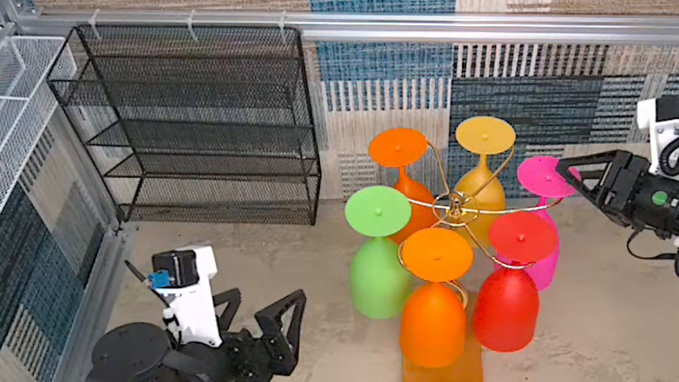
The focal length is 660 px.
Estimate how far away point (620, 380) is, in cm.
100.4
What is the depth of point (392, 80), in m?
1.08
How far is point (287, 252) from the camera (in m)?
1.17
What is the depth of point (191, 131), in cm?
114.1
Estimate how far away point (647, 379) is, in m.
1.00
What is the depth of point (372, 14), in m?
0.98
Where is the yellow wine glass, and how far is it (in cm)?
(479, 197), 90.1 cm
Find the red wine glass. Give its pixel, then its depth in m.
(506, 295), 0.777 m
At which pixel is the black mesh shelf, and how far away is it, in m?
(182, 124), 1.126 m
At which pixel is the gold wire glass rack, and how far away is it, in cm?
(453, 202), 77.7 cm
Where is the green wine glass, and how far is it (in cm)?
(377, 214), 75.2 cm
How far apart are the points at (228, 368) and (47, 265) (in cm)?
62.0
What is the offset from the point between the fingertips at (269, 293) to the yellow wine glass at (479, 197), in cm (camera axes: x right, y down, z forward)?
24.7, -12.4, 20.2
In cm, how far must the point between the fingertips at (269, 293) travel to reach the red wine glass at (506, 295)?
27.6
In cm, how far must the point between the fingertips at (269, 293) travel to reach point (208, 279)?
10.8
